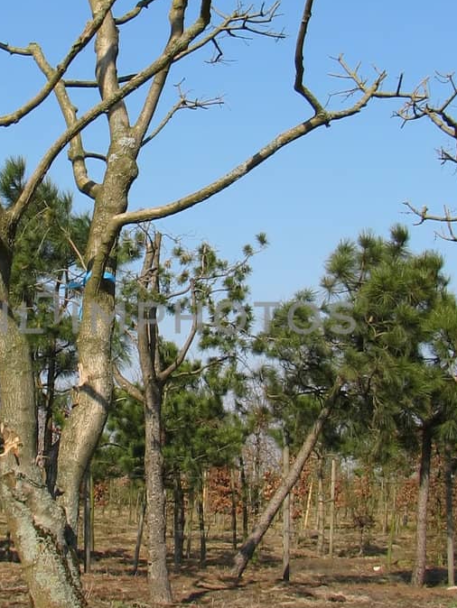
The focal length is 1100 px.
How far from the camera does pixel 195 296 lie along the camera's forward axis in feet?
46.7

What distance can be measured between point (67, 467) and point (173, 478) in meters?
15.2

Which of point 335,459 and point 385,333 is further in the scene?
point 335,459

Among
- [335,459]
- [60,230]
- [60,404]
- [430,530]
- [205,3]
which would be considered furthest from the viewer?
[430,530]

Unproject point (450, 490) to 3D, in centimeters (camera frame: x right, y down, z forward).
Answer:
(366, 310, 1850)

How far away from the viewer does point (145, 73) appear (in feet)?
14.7

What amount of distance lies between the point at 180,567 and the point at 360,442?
13.8 feet

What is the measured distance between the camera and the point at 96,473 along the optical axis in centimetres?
1968

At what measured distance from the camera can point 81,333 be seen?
4854 mm

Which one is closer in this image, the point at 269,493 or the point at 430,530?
the point at 269,493

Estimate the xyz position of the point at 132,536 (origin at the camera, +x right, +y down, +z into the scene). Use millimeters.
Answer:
(-2380, 5751, 26943)

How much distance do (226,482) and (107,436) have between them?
393 cm

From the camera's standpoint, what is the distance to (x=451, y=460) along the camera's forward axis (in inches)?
743

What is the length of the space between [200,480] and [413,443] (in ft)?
12.2

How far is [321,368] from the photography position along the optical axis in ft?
56.5

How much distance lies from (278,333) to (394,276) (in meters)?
1.96

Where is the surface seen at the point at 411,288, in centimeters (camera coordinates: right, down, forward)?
(272, -23, 1668)

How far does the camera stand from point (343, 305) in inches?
676

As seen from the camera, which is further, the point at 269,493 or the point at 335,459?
the point at 269,493

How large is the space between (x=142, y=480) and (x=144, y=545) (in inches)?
167

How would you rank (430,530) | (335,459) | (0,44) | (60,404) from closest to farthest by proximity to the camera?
(0,44)
(60,404)
(335,459)
(430,530)

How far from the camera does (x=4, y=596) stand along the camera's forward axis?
1231 cm

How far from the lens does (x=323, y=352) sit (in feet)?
56.4
